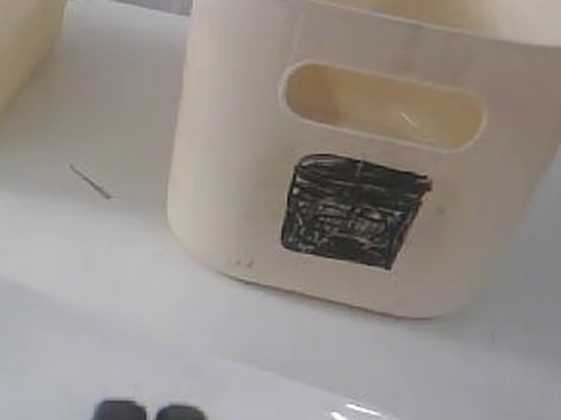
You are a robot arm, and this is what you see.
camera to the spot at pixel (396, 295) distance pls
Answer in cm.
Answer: 45.7
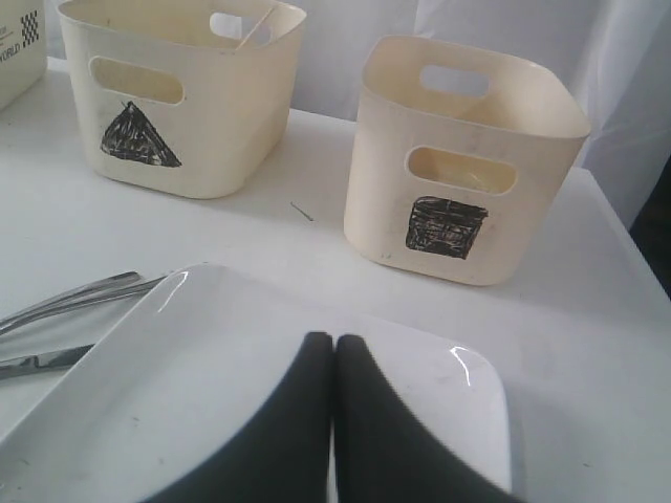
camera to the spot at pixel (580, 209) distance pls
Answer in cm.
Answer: 61.5
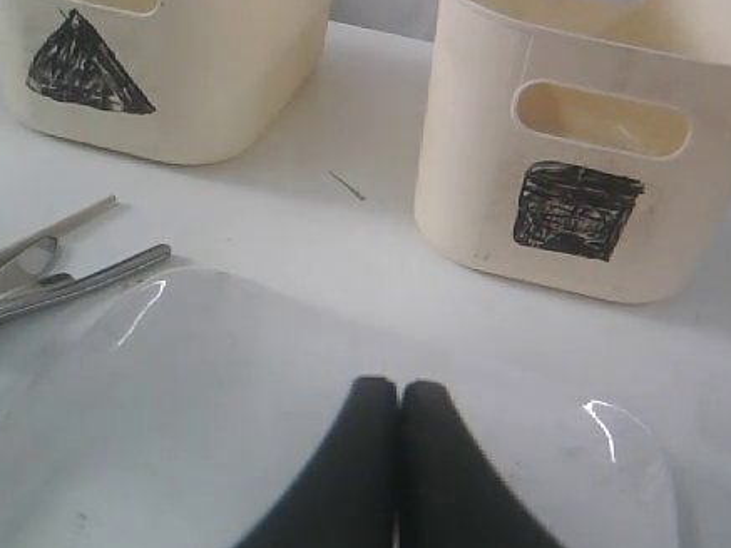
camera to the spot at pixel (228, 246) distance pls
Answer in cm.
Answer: 46.1
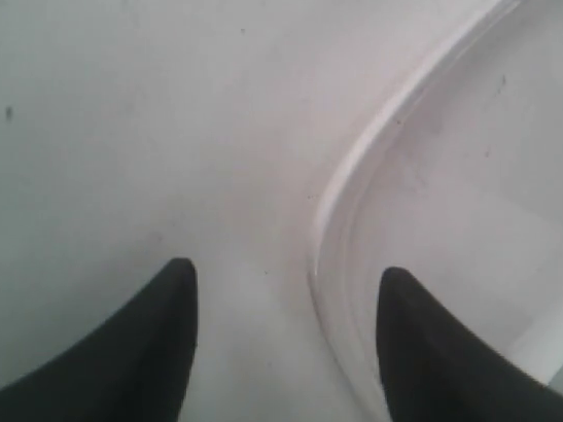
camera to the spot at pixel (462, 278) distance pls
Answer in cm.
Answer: 23.9
